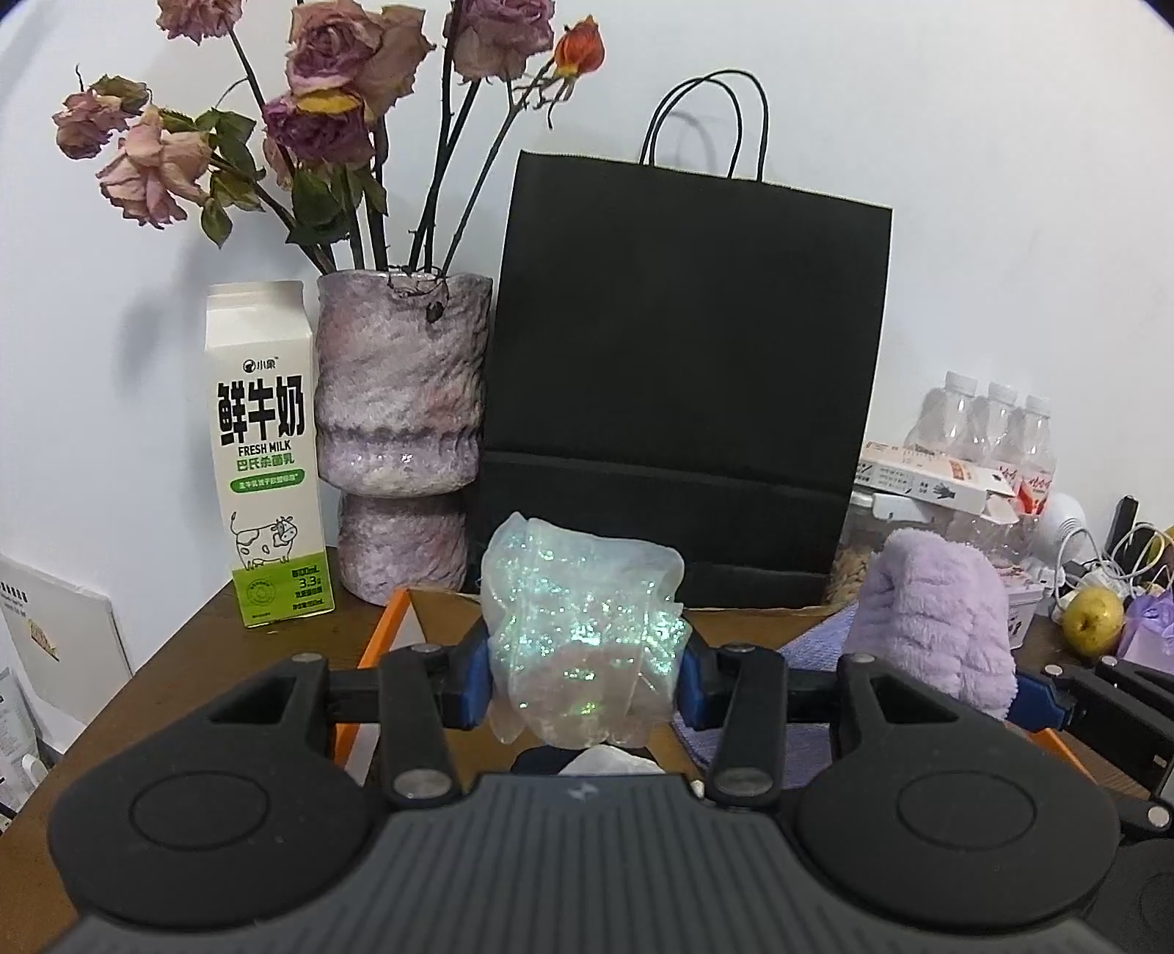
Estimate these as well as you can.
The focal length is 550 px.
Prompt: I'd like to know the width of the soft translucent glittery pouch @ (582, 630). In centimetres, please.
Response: It measures about 4.7 centimetres.

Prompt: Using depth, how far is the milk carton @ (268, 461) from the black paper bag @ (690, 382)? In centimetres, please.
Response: Looks like 27.4 centimetres.

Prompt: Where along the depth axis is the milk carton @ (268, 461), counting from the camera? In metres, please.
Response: Maybe 0.308 metres.

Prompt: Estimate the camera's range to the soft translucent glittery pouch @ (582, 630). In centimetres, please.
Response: Maybe 12.3 centimetres.

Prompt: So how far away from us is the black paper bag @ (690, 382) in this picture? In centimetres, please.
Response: The camera is 33.6 centimetres from the black paper bag @ (690, 382).

